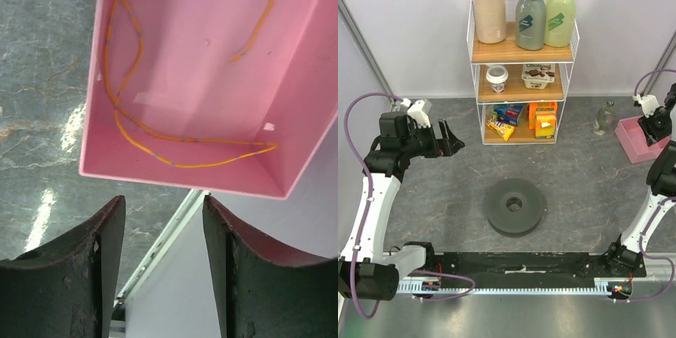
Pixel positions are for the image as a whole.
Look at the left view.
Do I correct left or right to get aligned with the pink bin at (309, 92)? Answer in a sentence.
Pretty sure it's right.
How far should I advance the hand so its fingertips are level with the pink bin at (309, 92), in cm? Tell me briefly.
About 8.3 cm, forward only.
